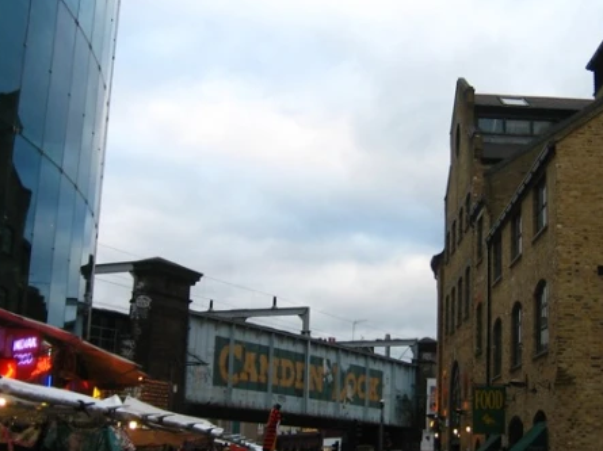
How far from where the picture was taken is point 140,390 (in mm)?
28091

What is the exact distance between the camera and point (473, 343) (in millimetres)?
34845

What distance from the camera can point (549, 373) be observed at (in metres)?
22.4

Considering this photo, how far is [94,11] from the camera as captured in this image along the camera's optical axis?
22234 mm

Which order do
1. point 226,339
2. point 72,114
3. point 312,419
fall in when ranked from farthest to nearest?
point 312,419 → point 226,339 → point 72,114

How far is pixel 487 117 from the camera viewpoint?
44718 millimetres

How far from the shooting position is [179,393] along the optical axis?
33570 mm

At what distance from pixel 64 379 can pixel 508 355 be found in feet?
44.5

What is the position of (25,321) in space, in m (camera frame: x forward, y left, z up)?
(16.19, 4.37, -1.53)

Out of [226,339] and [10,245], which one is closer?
[10,245]

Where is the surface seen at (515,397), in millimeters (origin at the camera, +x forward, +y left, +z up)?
(26518, -5693, -4577)

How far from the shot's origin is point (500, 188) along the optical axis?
3357cm

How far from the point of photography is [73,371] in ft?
63.4

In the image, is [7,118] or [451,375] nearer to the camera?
[7,118]

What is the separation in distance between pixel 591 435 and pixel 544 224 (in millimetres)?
5398

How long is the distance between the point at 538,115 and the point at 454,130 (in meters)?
4.82

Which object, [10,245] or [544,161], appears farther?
[544,161]

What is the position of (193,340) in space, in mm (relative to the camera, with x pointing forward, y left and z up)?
(34661, 3698, -3943)

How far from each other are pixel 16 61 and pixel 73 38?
3.02 m

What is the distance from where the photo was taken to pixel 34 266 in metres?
19.1

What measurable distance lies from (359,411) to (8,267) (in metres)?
29.3

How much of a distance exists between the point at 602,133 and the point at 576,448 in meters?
7.05

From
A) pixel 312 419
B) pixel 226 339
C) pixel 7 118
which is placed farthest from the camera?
pixel 312 419
